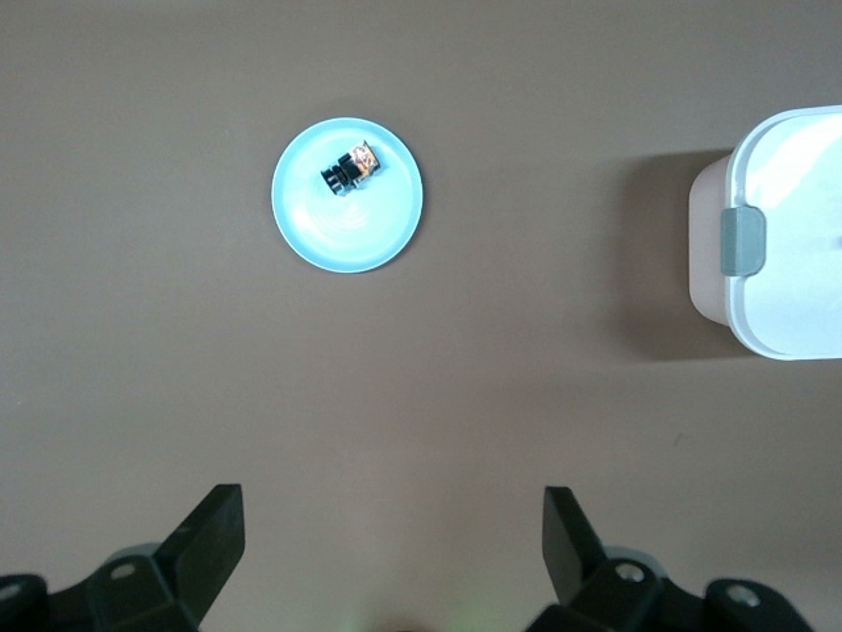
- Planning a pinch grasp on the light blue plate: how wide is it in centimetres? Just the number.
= 18.3
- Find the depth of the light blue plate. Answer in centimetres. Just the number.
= 63.5
